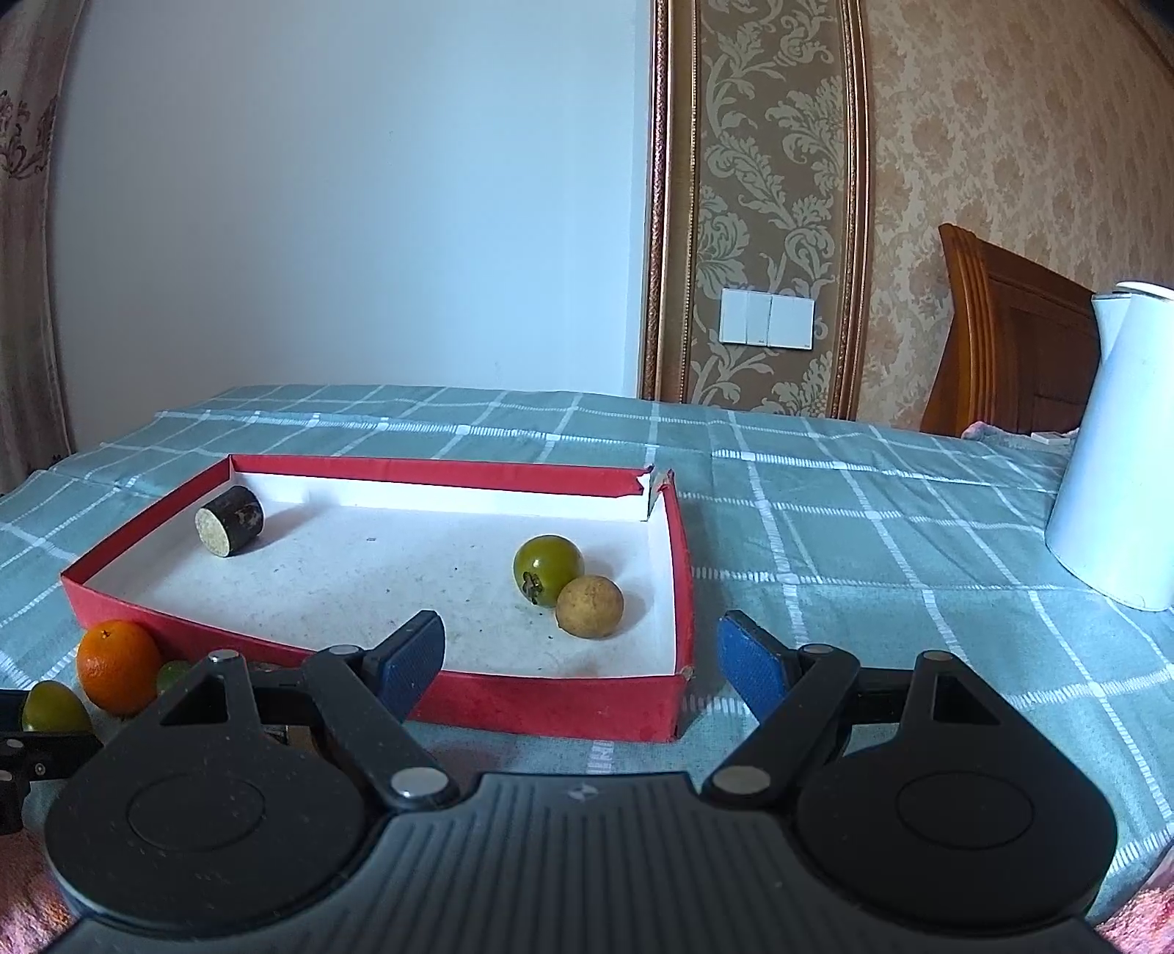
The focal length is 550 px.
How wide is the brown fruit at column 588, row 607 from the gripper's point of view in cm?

3.0

